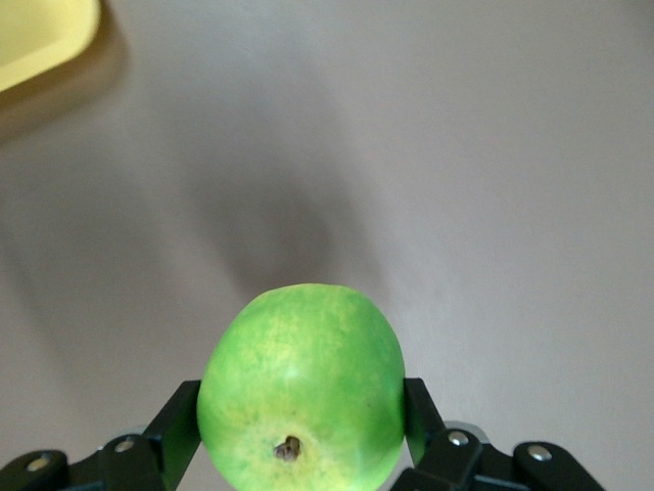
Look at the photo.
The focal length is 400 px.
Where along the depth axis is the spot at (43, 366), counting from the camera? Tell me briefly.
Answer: Looks like 0.304 metres.
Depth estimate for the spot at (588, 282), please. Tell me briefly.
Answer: About 0.286 metres from the camera.
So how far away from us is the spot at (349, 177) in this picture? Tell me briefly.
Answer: 0.292 metres from the camera.
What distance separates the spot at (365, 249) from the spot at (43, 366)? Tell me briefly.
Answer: approx 0.265 metres
